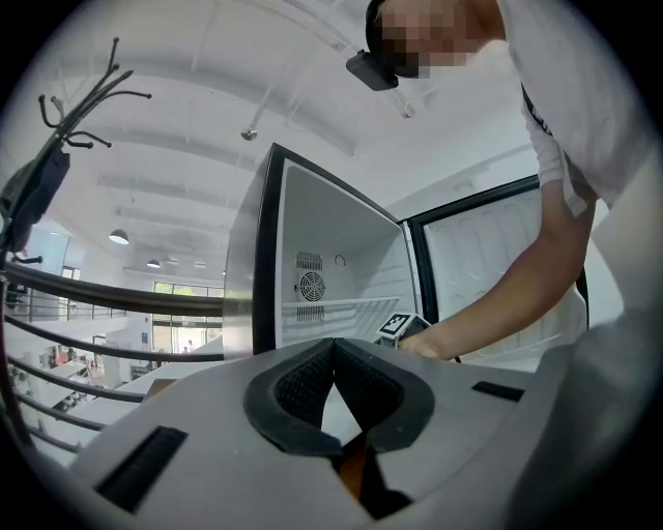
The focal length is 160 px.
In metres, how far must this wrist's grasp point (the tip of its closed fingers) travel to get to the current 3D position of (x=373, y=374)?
0.045

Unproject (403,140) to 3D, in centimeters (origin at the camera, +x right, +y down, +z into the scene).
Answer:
(172.0, -306.6, 306.8)

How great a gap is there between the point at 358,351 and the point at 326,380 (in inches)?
1.31

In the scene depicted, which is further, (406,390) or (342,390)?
(342,390)

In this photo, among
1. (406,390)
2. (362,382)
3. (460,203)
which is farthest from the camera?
(460,203)

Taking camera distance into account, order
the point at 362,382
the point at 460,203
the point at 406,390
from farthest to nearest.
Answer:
the point at 460,203
the point at 362,382
the point at 406,390

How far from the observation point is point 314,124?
128.43 inches

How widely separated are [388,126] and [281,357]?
17.371 feet

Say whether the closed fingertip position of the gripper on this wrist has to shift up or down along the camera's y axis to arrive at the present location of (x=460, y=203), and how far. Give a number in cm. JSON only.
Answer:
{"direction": "up", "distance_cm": 28.6}

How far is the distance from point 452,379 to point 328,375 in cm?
7.5

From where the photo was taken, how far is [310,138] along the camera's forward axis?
358.7 cm

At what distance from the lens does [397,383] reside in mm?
55

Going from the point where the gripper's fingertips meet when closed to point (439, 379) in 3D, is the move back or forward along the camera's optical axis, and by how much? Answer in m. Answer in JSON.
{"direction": "back", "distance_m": 0.059}

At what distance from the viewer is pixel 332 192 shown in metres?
0.420

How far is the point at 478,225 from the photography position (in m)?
0.452

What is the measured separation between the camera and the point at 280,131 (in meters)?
3.240

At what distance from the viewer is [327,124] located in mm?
3314

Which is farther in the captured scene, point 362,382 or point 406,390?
point 362,382

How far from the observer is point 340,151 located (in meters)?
4.129

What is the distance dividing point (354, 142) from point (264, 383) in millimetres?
5352

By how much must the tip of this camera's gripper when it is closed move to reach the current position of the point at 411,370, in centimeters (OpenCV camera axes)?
(2.9, -0.3, -4.8)

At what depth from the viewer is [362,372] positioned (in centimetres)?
7.4

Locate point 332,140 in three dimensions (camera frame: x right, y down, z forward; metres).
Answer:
(-0.042, -3.541, 3.768)

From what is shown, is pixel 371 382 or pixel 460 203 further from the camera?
pixel 460 203

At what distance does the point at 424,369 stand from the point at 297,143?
16.625 ft

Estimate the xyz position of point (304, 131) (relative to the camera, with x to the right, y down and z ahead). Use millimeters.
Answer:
(-780, -3523, 3387)

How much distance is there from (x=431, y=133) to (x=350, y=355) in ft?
14.747
